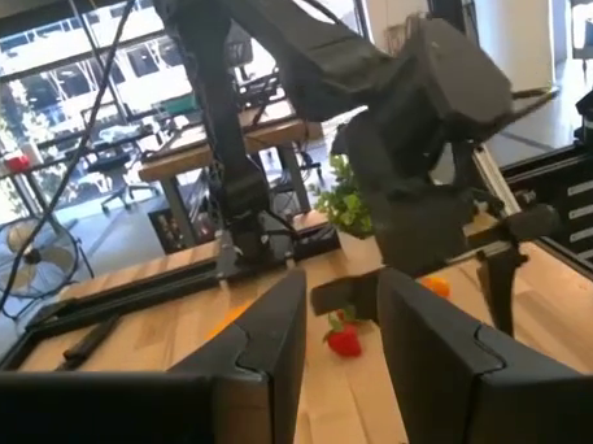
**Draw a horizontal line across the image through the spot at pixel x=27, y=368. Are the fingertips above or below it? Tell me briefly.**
The fingertips appear above the spot at pixel x=27, y=368 in the image.

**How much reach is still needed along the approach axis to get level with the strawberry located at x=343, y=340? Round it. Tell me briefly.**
10 in or so.

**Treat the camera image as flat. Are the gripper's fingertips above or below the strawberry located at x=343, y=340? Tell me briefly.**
In the camera image, the gripper's fingertips are above the strawberry located at x=343, y=340.

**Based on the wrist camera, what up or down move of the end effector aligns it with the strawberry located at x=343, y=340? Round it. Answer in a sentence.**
Jog 8 in down.

